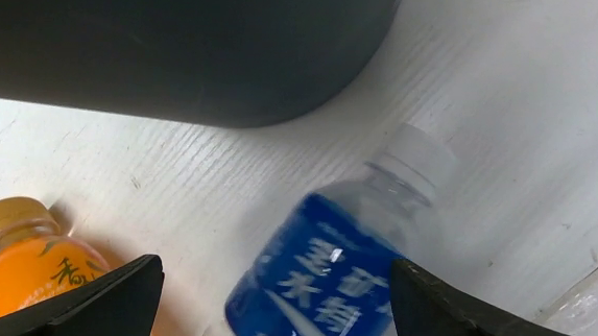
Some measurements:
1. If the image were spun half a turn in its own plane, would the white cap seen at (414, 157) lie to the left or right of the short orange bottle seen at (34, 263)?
Left
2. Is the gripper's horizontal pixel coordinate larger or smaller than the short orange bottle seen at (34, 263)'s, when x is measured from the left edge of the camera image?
Larger
